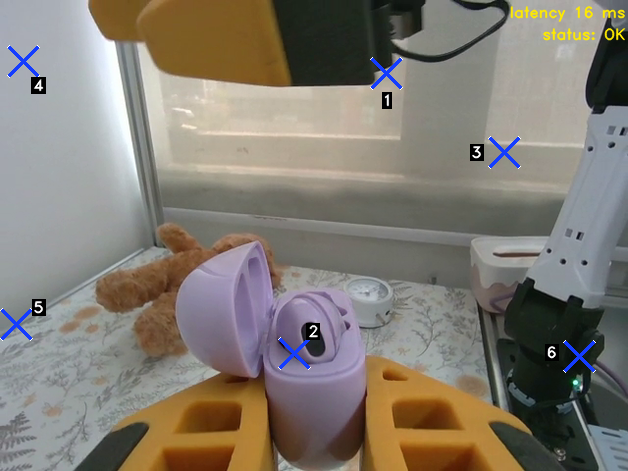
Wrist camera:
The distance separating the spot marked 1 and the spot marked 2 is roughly 0.754 metres.
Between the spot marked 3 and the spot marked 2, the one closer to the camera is the spot marked 2.
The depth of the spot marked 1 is 0.733 metres.
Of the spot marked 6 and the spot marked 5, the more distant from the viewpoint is the spot marked 5.
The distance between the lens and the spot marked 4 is 0.632 metres.
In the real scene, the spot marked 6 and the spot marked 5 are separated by 0.795 metres, point to point.
